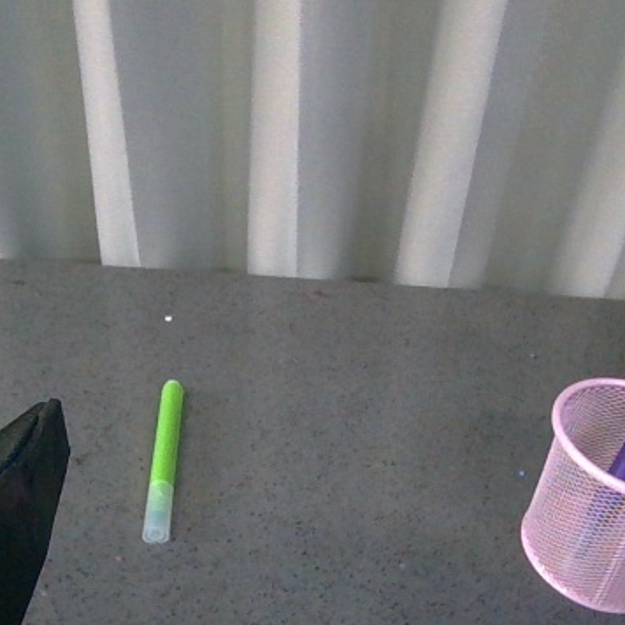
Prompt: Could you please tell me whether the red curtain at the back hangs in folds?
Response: It does hang in folds, but it's whitish-grey, not red.

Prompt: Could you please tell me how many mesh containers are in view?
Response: Just one.

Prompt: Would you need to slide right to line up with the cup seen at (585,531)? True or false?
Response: True.

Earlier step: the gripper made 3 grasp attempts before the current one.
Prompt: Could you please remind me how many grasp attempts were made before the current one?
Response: There were 3 grasp attempts before the current one.

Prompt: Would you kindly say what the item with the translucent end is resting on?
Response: It is resting on the dark grey speckled surface.

